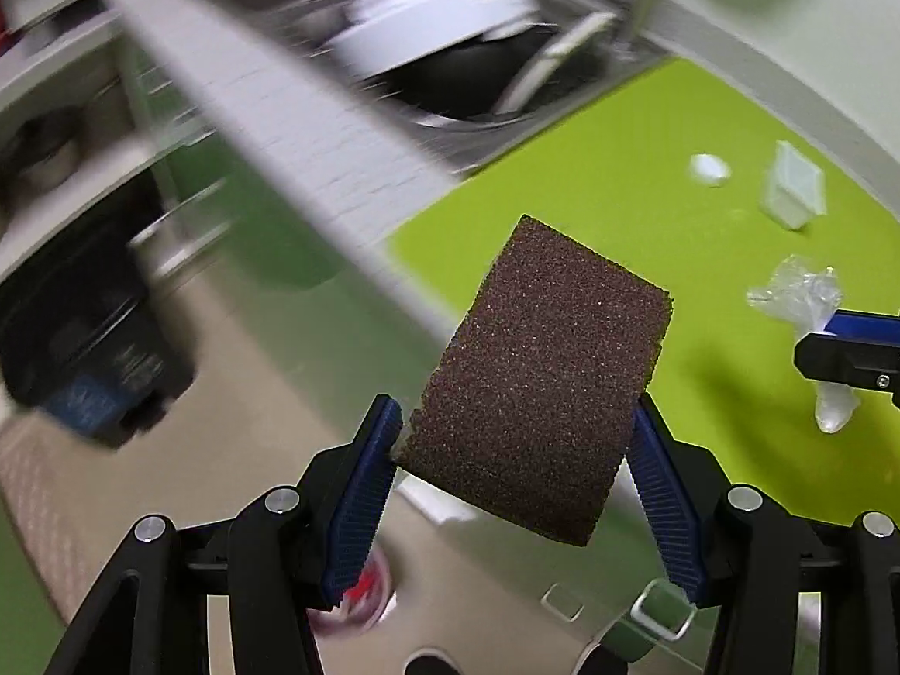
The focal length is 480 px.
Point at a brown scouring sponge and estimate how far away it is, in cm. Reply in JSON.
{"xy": [522, 423], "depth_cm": 9.9}
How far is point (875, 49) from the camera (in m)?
0.40
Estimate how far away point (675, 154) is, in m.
0.40
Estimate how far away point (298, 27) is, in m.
0.42
